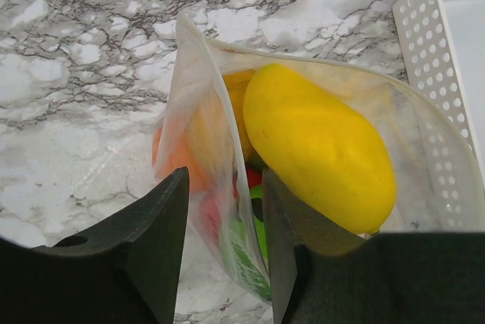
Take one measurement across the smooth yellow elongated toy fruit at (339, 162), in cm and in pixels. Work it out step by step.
Actual size ≈ 10.8 cm
Endpoints: (244, 97), (394, 200)
Size in the image = √((394 - 244)² + (200 - 97)²) = 182 px
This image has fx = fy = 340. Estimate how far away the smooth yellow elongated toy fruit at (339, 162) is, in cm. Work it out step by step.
Depth = focal length · actual size / size in the image = 340 · 10.8 / 182 = 20.2 cm
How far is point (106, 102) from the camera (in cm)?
35.1
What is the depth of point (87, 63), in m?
0.354
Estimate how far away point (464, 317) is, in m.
0.029
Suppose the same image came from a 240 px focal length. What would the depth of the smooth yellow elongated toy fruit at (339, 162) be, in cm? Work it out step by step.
Depth = focal length · actual size / size in the image = 240 · 10.8 / 182 = 14.2 cm
